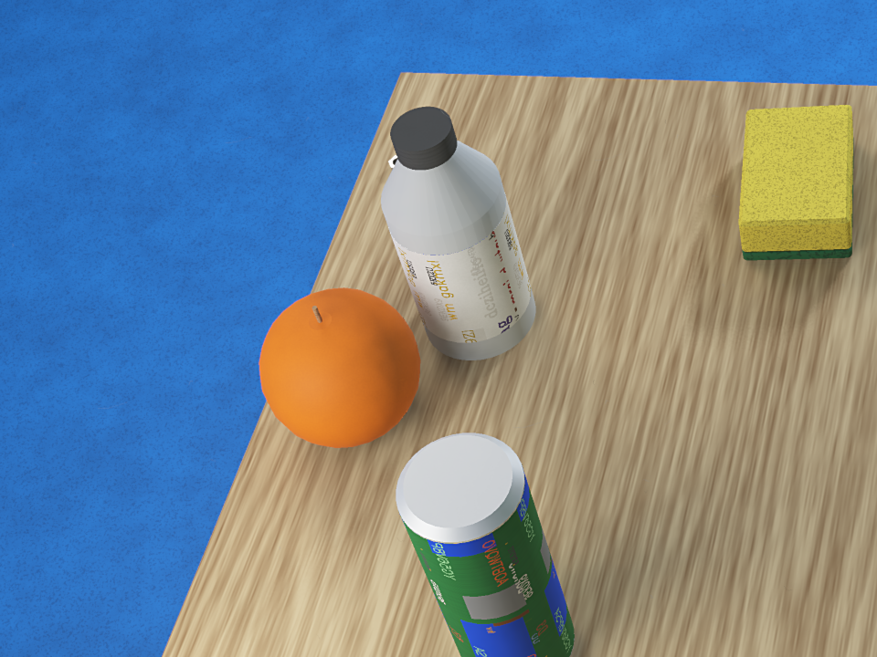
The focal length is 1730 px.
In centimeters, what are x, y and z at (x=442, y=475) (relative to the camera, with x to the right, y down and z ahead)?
(0.2, 5.9, 69.9)

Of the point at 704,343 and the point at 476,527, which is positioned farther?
the point at 704,343

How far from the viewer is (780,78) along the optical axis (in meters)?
1.913

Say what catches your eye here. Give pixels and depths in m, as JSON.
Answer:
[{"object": "sponge", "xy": [797, 183], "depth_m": 0.898}]

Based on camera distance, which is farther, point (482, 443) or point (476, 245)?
point (476, 245)

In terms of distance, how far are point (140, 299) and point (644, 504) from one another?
1.171m

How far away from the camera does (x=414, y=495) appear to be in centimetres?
69.6

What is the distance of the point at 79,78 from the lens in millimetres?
2190

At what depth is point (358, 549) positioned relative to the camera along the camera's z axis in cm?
84.9

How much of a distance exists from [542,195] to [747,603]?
0.288 meters

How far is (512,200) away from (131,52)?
1.326m

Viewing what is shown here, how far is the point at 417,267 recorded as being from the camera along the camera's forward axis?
0.862 m

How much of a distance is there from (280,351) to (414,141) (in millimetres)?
123

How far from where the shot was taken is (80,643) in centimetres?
163.9

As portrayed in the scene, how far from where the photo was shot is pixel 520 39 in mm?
2050

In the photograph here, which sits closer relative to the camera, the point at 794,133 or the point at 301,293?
the point at 794,133

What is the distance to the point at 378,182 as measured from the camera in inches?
39.78

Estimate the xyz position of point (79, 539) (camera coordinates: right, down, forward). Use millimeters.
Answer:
(-356, 210, 1718)
